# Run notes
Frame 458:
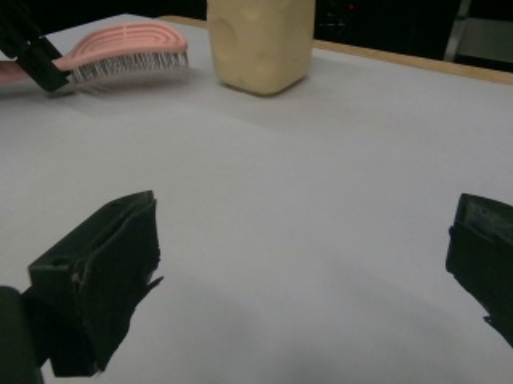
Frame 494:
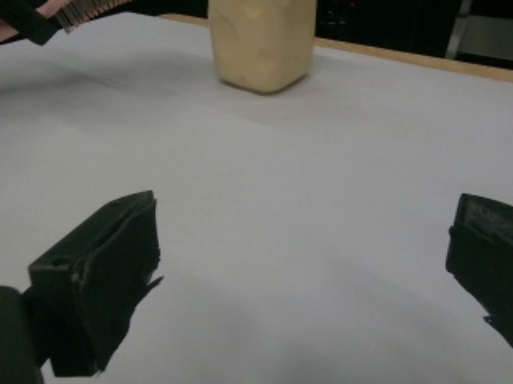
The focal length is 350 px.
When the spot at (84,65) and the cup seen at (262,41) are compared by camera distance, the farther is the spot at (84,65).
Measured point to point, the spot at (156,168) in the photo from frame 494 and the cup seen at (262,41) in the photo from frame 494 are 0.145 m apart.
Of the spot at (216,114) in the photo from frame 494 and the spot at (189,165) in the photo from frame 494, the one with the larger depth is the spot at (216,114) in the photo from frame 494.
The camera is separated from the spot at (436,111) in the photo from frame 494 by 0.299 m.
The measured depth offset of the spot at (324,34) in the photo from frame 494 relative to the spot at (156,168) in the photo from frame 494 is 1.474 m.
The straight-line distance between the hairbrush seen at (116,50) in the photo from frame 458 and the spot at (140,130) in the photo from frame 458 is 0.088 m.
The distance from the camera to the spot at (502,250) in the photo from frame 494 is 0.072 m.
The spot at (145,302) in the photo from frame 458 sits 0.169 m from the camera.
